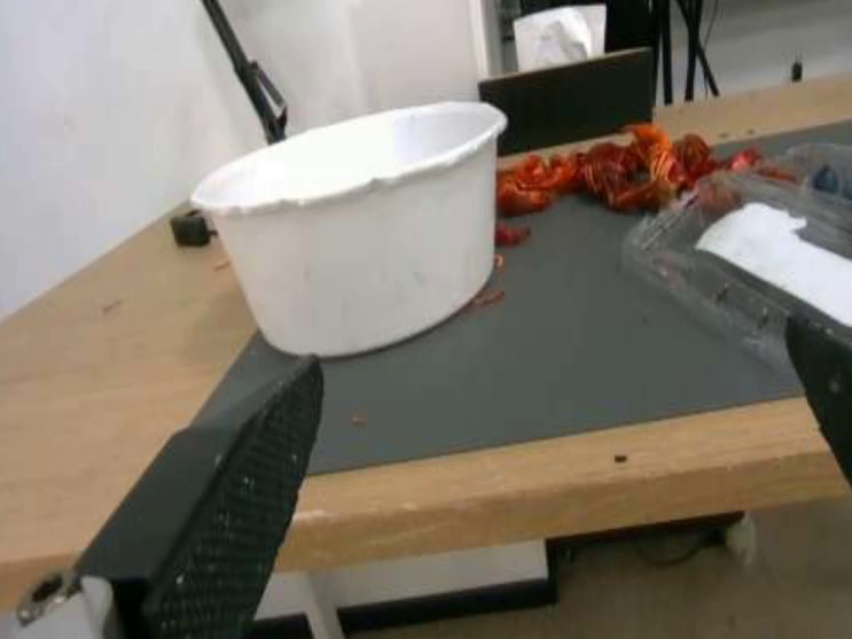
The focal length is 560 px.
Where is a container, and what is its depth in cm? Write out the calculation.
Pixel: (353, 226)
Edges: (239, 279), (494, 182)
Span in the image = sqrt((494 - 239)**2 + (279 - 182)**2) = 273 px
Physical span ~ 17.8 cm
Depth = focal length * physical span / span in the image = 560 * 17.8 / 273 = 36.5 cm
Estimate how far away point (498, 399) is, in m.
0.309
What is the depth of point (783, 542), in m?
1.169
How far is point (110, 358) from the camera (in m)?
0.439
